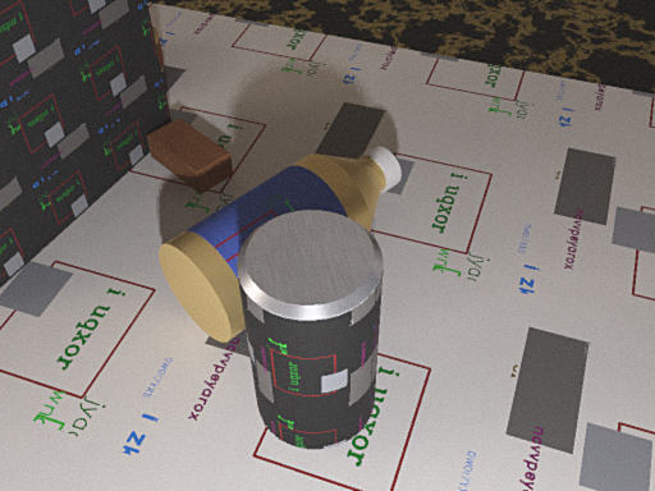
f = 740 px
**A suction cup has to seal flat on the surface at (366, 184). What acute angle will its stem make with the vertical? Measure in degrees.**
54

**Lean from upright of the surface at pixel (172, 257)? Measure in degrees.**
0

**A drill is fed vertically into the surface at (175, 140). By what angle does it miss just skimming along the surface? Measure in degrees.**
90

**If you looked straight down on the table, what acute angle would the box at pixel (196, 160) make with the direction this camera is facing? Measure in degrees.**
44

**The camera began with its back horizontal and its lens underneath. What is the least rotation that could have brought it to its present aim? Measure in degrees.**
43

